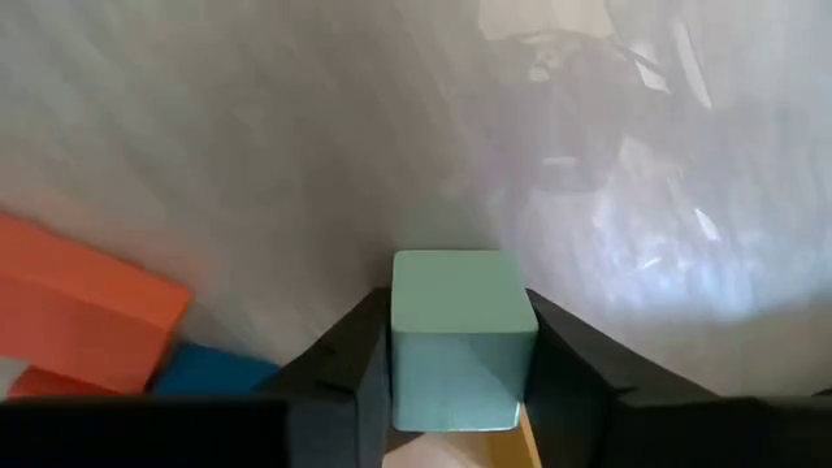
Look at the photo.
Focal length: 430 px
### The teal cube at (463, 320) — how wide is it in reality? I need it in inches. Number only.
1.1

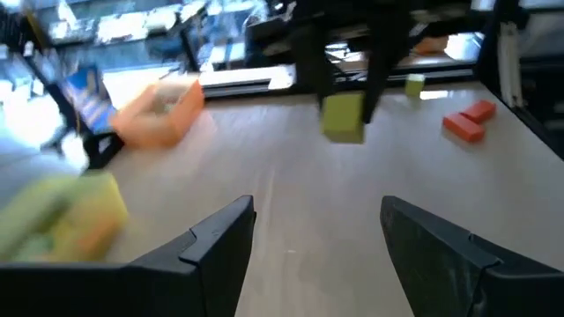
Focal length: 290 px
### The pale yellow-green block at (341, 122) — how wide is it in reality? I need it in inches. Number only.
1.2

